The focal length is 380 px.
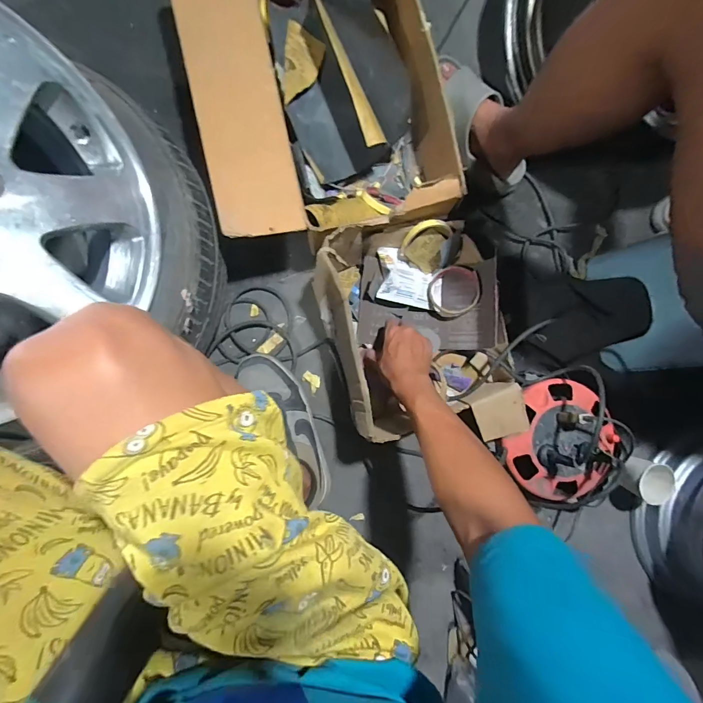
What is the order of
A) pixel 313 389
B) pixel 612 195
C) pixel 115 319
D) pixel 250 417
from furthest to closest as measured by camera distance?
1. pixel 612 195
2. pixel 313 389
3. pixel 250 417
4. pixel 115 319

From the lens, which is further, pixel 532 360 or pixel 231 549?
pixel 532 360

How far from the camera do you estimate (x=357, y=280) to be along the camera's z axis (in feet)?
2.231

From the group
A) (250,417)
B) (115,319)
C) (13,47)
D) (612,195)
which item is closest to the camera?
(115,319)

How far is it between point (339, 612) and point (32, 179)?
51.6 cm

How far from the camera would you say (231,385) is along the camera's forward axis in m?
0.330

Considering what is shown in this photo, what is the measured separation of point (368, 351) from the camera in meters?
0.651

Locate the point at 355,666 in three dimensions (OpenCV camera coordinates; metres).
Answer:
(0.004, 0.264, 0.319)

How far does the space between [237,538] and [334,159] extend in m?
0.612

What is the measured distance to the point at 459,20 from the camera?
2.503 ft

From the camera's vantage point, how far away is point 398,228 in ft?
2.083

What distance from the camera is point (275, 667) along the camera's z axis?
0.302 m

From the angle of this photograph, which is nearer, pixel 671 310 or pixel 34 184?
pixel 34 184

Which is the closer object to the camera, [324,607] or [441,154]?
[324,607]

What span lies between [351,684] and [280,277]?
22.45 inches

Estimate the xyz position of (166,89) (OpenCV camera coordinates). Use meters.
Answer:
(-0.331, -0.467, 0.679)

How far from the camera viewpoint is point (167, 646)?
32.5 centimetres

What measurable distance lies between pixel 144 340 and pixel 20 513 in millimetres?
208

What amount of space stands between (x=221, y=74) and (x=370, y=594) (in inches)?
26.96

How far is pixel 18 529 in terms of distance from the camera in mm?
310

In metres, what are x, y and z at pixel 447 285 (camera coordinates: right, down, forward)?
(0.174, -0.120, 0.689)

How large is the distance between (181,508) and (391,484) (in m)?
0.471

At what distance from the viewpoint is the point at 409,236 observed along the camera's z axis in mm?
638
